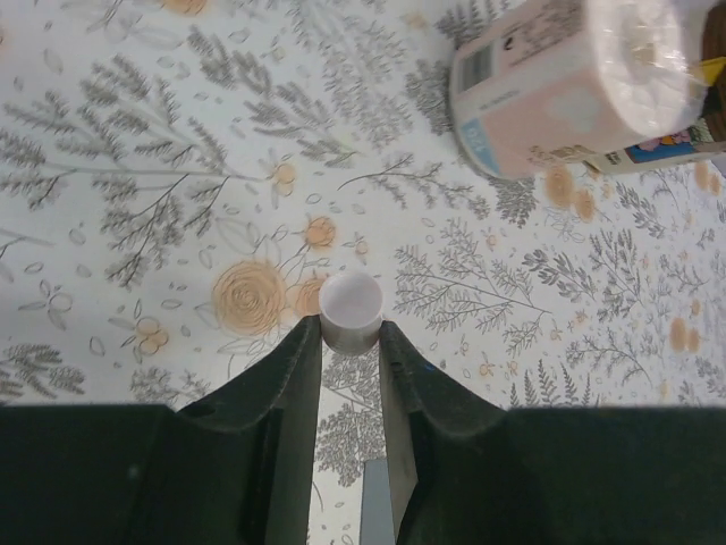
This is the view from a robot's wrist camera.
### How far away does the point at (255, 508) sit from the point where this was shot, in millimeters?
62 mm.

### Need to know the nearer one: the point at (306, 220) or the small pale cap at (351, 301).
The small pale cap at (351, 301).

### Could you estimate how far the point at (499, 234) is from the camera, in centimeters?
34.0 cm.

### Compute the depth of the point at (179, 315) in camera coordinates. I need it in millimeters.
217 mm.

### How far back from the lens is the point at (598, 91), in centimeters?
23.0 cm.

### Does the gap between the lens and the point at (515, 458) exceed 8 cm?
No.

